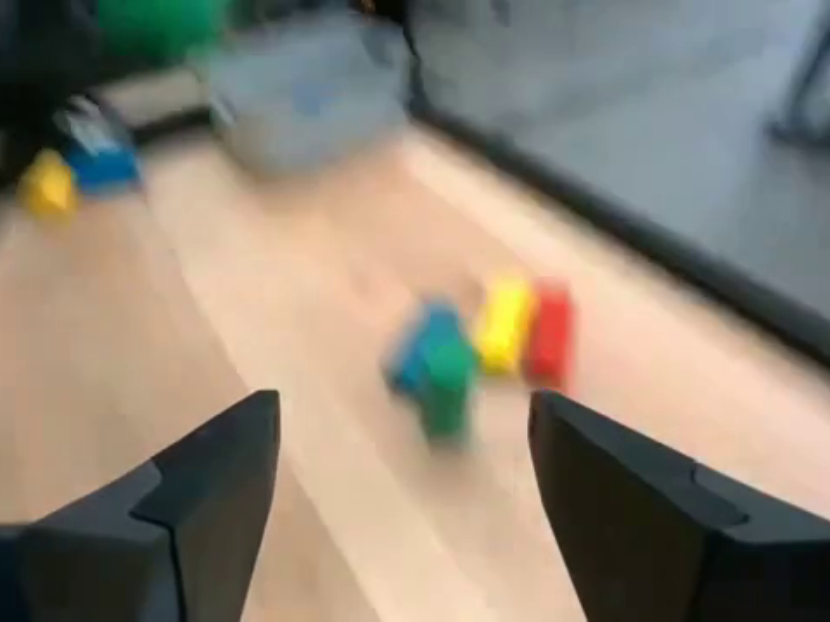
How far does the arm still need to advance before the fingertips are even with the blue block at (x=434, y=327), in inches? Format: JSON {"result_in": 9.8}
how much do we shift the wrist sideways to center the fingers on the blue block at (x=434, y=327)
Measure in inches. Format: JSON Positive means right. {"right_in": 1.7}
